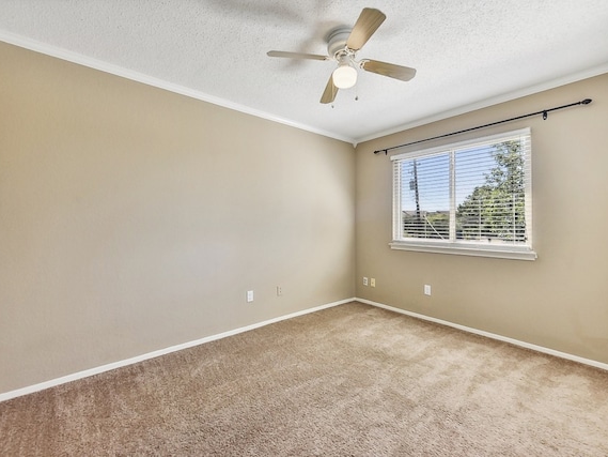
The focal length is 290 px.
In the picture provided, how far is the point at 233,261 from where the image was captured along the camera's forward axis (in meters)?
3.22

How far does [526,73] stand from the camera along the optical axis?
2463mm

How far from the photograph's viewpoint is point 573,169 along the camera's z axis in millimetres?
2468

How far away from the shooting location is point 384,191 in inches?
161

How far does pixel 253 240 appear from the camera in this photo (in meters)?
3.38

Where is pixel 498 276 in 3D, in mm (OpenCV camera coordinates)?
(2004, 496, 2946)

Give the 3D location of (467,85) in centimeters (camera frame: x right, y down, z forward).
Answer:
(154, -135, 271)

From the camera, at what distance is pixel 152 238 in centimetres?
269

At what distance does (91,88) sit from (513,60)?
3.37 m

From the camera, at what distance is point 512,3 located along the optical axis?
1.72m

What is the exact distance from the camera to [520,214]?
279 cm

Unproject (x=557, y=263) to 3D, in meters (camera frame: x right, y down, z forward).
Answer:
(2.29, 0.32, 2.56)

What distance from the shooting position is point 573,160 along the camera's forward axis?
2.47 m

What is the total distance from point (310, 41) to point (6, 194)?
2367 mm

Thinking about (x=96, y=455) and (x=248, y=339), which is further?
(x=248, y=339)

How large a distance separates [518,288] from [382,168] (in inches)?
86.1

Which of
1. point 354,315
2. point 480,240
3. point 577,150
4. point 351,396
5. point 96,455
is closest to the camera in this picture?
point 96,455

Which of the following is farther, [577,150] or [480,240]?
[480,240]

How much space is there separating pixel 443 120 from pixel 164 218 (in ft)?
10.6

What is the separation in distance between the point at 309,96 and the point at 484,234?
235 centimetres

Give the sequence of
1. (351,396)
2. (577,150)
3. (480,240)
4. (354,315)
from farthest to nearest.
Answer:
(354,315) → (480,240) → (577,150) → (351,396)

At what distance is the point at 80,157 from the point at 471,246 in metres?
3.74

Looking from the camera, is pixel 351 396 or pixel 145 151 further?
pixel 145 151
